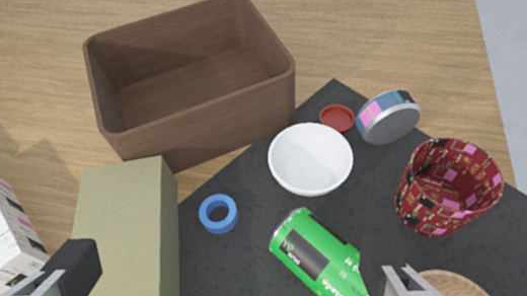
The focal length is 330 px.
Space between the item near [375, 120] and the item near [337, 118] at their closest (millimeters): 13
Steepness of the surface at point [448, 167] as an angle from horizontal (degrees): 86
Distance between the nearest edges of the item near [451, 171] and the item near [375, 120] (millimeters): 59
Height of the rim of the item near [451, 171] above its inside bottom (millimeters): 85
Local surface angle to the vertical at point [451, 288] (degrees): 19
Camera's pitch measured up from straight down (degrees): 35
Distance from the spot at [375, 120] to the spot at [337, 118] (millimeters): 96
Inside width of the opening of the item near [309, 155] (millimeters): 106
